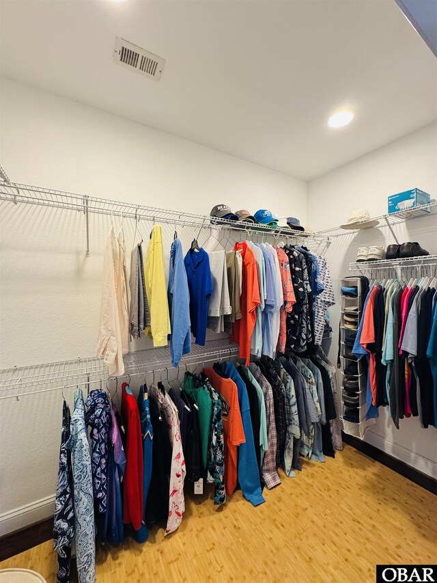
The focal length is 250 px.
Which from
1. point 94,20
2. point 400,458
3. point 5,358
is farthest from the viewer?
point 400,458

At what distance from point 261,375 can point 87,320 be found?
4.46ft

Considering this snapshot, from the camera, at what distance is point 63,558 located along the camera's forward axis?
118cm

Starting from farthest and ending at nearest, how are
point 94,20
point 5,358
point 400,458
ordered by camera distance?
point 400,458 → point 5,358 → point 94,20

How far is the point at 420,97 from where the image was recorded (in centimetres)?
162

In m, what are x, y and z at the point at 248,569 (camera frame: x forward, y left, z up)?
(1.31, -0.15, -1.45)

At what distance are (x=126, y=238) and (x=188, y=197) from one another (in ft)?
2.06

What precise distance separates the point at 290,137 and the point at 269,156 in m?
0.32

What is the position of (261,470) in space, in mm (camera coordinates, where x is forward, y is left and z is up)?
(1902, -327, -1349)

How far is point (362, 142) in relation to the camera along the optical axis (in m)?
2.12

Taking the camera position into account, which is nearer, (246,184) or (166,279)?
(166,279)

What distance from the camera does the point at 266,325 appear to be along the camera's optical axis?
183 centimetres

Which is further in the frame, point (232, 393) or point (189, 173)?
point (189, 173)

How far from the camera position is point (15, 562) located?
52.9 inches

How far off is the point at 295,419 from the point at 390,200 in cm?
183

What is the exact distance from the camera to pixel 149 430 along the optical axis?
1.46m

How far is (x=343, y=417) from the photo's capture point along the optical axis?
210cm

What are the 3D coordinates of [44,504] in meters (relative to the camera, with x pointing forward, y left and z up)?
(1.55, 1.07, -1.31)

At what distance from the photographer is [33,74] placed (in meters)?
1.46

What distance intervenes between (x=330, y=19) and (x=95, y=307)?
200 cm

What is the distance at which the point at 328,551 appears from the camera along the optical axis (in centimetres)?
141

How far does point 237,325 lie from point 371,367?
3.42 feet

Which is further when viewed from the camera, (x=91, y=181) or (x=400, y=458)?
(x=400, y=458)
